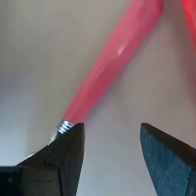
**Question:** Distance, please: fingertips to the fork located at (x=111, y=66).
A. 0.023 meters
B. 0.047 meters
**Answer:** B.

